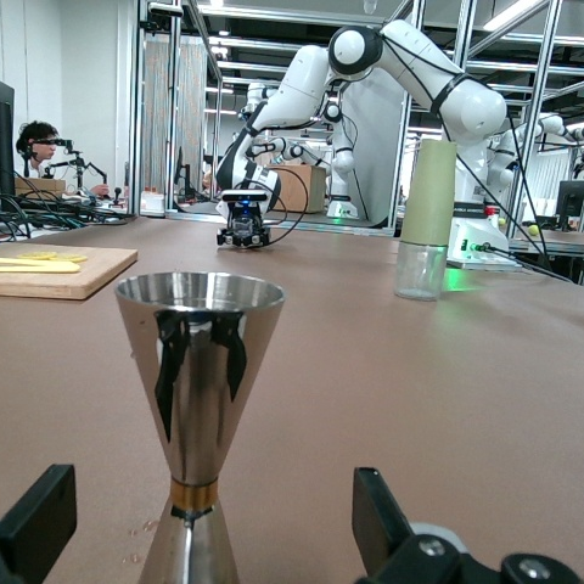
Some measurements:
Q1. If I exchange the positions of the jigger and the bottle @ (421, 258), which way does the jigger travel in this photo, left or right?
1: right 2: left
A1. 1

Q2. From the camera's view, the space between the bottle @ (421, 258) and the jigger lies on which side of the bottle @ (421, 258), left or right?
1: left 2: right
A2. 1

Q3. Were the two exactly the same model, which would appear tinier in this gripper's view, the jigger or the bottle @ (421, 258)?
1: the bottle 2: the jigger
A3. 1

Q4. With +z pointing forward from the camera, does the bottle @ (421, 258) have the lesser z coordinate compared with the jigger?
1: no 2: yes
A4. 1

